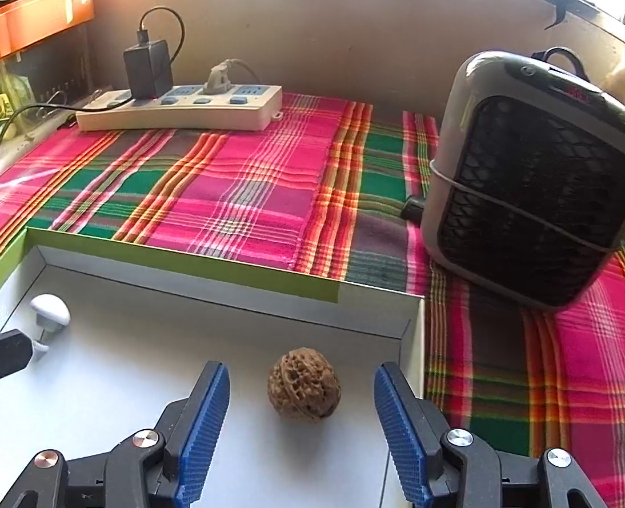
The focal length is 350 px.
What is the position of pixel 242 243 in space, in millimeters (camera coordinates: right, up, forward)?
(-43, 7, 215)

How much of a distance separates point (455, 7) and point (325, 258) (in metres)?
0.362

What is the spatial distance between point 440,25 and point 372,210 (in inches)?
11.49

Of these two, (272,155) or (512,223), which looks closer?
(512,223)

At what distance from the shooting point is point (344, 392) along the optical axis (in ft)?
0.487

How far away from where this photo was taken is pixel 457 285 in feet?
0.652

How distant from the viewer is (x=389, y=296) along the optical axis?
0.485 feet

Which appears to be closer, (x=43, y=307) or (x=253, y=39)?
(x=43, y=307)

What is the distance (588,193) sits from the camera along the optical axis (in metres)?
0.127

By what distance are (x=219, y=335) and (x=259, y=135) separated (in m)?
0.220

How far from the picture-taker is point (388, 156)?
30.7 cm

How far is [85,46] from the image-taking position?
1.390 ft

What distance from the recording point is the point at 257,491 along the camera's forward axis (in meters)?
0.116

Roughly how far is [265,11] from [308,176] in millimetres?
292

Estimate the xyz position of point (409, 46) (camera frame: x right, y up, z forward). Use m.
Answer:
(0.123, 0.261, 0.374)

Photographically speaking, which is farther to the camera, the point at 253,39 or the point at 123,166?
the point at 253,39

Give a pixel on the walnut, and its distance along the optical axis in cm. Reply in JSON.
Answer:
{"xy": [303, 383], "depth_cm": 12.5}

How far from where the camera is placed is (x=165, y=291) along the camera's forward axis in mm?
180
